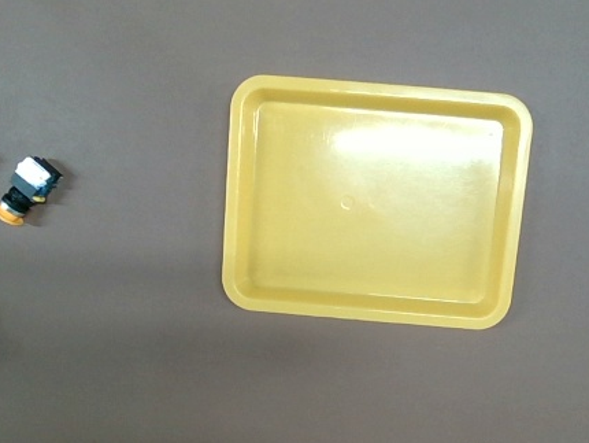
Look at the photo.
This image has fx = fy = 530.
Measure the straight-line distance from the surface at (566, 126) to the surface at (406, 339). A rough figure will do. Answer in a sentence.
Between the surface at (566, 126) and the surface at (406, 339), the distance is 306 mm.

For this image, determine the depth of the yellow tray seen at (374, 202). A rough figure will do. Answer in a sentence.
The camera is separated from the yellow tray seen at (374, 202) by 618 mm.

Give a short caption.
Empty yellow tray and small capped device

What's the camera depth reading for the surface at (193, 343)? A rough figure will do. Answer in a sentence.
From where the picture was taken, the surface at (193, 343) is about 657 mm away.

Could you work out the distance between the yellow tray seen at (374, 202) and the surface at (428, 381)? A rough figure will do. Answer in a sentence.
The vector from the yellow tray seen at (374, 202) to the surface at (428, 381) has a length of 227 mm.

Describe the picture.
An empty yellow rectangular tray lies on a plain surface, with a small black and white device with an orange-yellow cap near the left edge.

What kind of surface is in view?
A plain grey-brown surface

